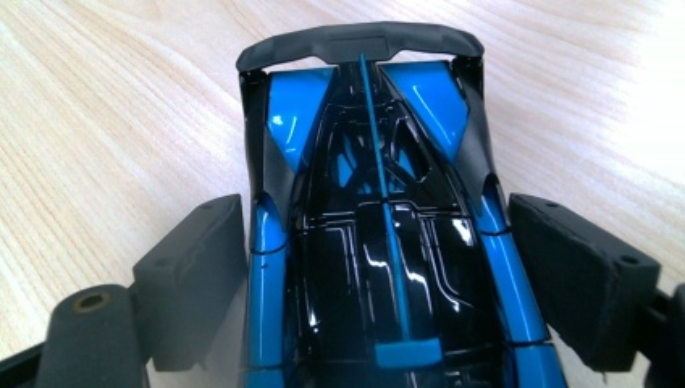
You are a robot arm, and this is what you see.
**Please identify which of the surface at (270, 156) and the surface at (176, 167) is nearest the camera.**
That's the surface at (270, 156).

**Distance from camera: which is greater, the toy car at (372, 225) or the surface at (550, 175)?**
It would be the surface at (550, 175).

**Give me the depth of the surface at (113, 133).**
About 12.7 cm from the camera.

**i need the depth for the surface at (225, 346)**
That's 9.2 cm.

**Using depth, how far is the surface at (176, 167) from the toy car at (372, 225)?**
Around 7.8 cm.

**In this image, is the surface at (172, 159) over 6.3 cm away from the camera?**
yes

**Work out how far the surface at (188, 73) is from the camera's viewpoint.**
I'd estimate 14.0 cm.

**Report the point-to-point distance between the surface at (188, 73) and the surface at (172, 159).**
It comes to 4.1 cm.

